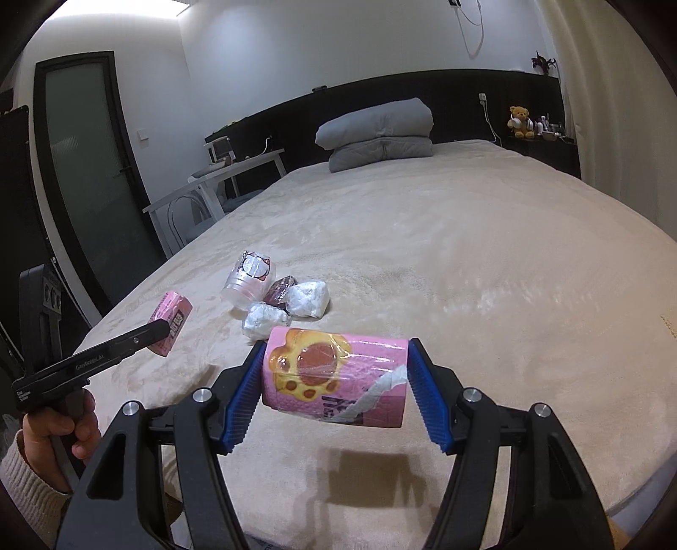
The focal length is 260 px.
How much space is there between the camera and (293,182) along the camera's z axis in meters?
1.44

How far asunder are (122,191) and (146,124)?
0.57 m

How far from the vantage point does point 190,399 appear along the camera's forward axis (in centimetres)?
7.0

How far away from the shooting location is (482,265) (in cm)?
31.3

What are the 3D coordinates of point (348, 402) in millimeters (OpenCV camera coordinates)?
(5, 45, 90)

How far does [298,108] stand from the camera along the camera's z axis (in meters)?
1.65

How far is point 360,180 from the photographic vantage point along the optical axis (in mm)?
996

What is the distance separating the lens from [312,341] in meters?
0.10

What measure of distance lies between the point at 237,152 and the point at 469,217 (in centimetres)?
208.0

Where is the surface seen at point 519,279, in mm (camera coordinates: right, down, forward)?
(232, -1, 268)

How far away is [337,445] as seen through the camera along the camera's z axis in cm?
18.0

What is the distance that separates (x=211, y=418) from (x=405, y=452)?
15.7 centimetres

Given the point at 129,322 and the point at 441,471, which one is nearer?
the point at 441,471

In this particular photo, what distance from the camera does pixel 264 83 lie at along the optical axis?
1588 mm

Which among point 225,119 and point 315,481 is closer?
point 315,481

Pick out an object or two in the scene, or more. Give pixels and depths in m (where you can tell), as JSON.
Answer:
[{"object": "dark door", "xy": [85, 169]}, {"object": "cup", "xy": [248, 277], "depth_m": 0.361}, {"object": "pink paw-print packet", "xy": [334, 376], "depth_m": 0.093}]

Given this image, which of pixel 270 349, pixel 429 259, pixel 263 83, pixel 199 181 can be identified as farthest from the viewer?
pixel 263 83

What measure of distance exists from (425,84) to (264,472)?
6.822ft
